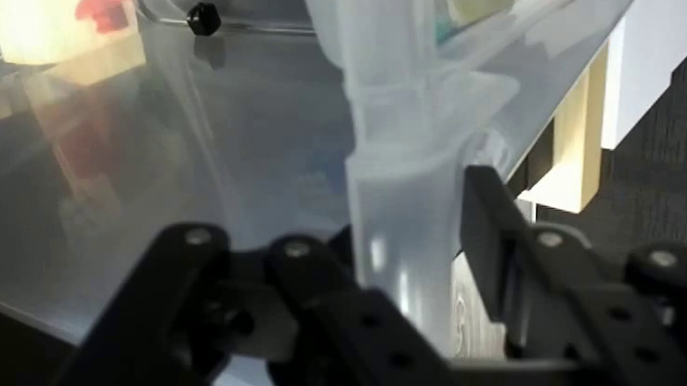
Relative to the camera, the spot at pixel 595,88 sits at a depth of 440 mm.
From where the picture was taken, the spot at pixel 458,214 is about 163 mm away.
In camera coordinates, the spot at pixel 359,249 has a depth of 150 mm.
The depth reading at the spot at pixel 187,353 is 97 mm.
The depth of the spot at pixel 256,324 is 103 mm.
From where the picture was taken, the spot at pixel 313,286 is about 114 mm away.
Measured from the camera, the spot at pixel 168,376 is 92 mm away.
